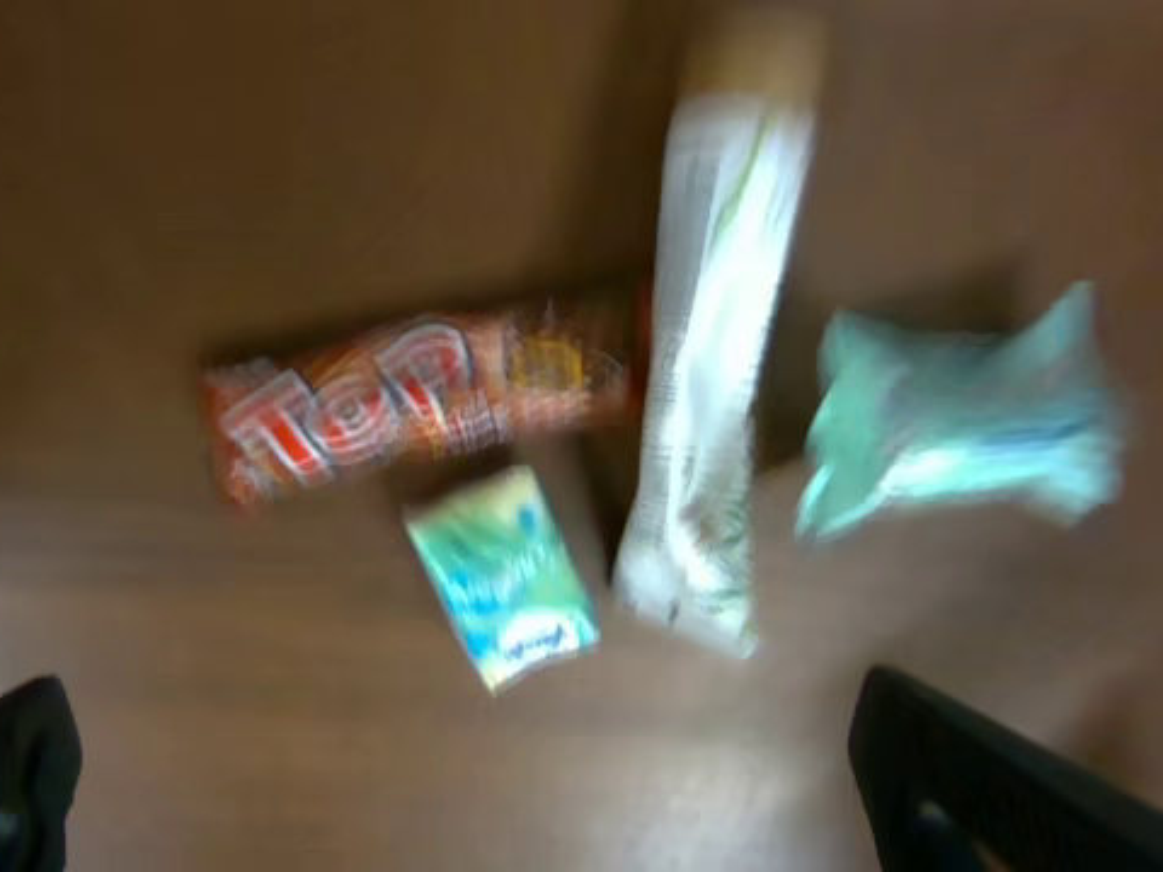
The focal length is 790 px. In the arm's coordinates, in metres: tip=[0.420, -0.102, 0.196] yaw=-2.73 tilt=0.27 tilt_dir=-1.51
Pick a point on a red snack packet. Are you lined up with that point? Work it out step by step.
Red snack packet: at (449, 383)
Spot straight below the gripper: (417, 423)
Offset right in the picture ≈ 0.012 m
Offset up in the picture ≈ 0.014 m
Picture right, in the arm's axes = (cos(yaw), sin(yaw)) = (cos(-2.73), sin(-2.73)) = (-0.916, -0.400)
Picture up, in the arm's axes = (-sin(yaw), cos(yaw)) = (0.400, -0.916)
Move = offset right × picture right + offset up × picture up = 0.012 × (-0.916, -0.400) + 0.014 × (0.400, -0.916) = (-0.005, -0.018) m
New position = tip + move = (0.420, -0.102) + (-0.005, -0.018) = (0.415, -0.120) m
Length of the move = √((-0.005)² + (-0.018)²) = 0.019 m
Lined up (within 0.02 m)? 0.019 < 0.02, so yes
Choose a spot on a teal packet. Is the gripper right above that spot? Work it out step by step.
Teal packet: at (485, 536)
Spot straight below the gripper: (417, 423)
Offset right in the picture ≈ 0.025 m
Offset up in the picture ≈ -0.042 m
Picture right, in the arm's axes = (cos(yaw), sin(yaw)) = (cos(-2.73), sin(-2.73)) = (-0.916, -0.400)
Picture up, in the arm's axes = (-sin(yaw), cos(yaw)) = (0.400, -0.916)
Move = offset right × picture right + offset up × picture up = 0.025 × (-0.916, -0.400) + (-0.042) × (0.400, -0.916) = (-0.040, 0.028) m
New position = tip + move = (0.420, -0.102) + (-0.040, 0.028) = (0.380, -0.074) m
Length of the move = √((-0.040)² + 0.028²) = 0.049 m
Lined up (within 0.02 m)? 0.049 ≥ 0.02, so no
